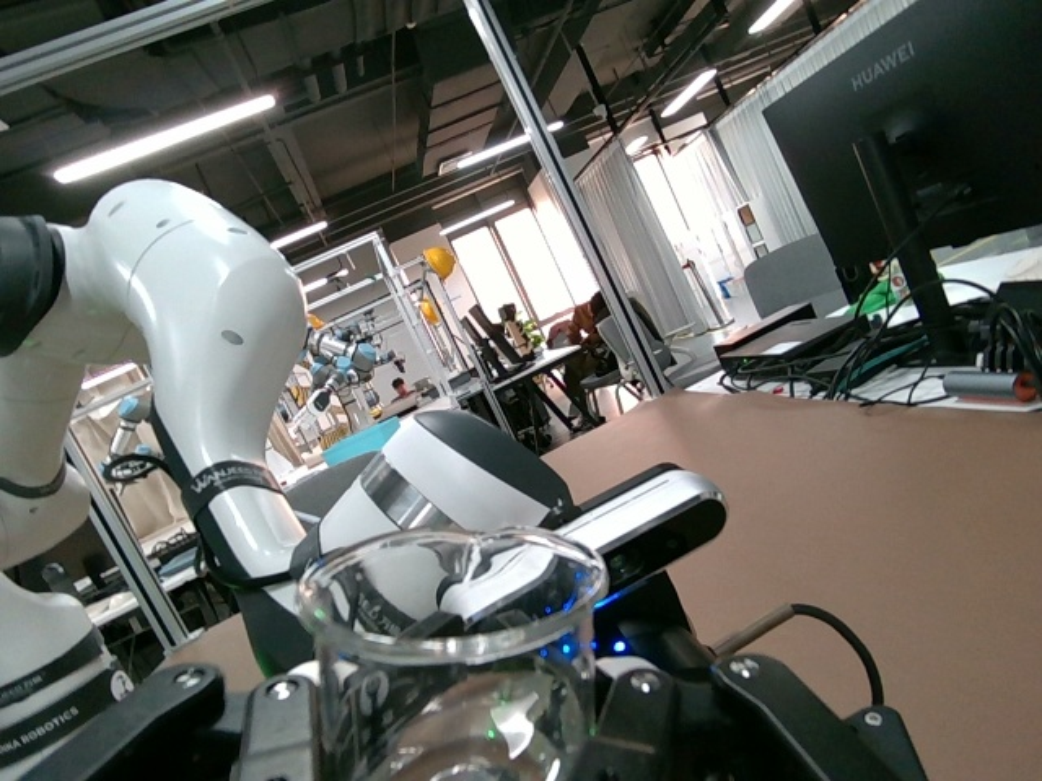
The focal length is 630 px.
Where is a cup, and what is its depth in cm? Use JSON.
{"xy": [402, 690], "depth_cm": 10.6}
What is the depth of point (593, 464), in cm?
116.0
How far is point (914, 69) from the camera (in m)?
0.81
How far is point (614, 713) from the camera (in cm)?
10.6
